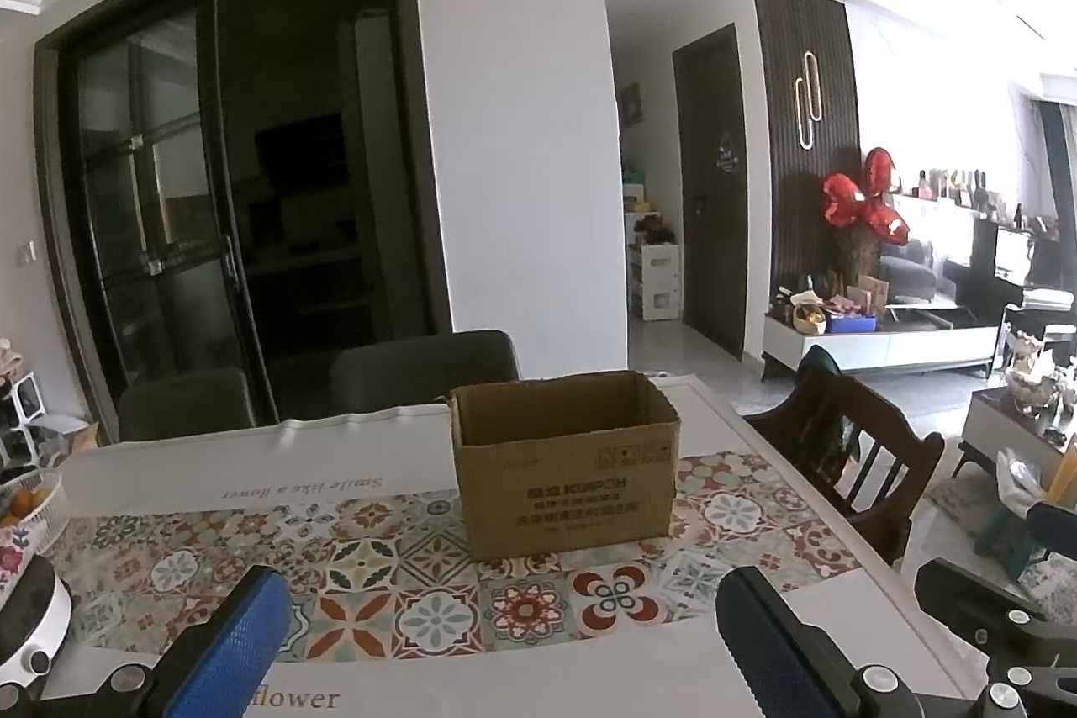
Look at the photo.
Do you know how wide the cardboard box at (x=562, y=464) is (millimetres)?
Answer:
221 mm
